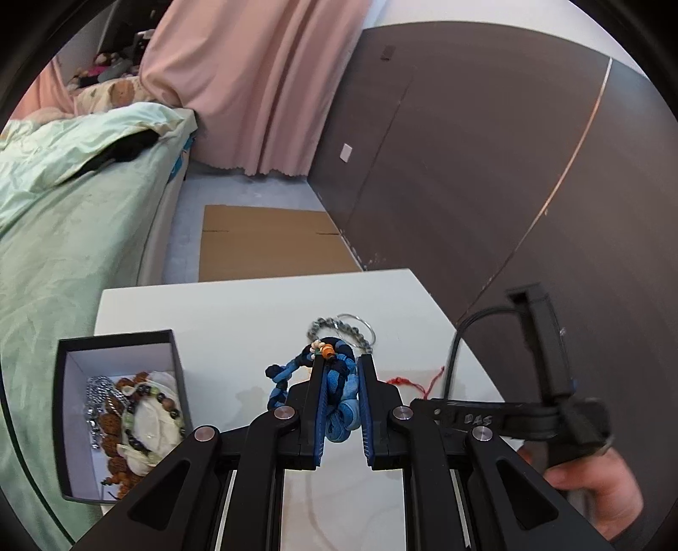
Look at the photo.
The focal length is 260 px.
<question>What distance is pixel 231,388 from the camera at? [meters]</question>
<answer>0.197</answer>
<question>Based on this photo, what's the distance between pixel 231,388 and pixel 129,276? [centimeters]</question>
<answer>29.1</answer>
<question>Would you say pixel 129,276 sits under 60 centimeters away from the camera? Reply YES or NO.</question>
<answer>YES</answer>
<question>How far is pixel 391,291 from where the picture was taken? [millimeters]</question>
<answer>360</answer>
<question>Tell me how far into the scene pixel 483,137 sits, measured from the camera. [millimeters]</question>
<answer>569</answer>
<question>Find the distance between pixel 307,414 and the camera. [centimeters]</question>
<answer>7.6</answer>
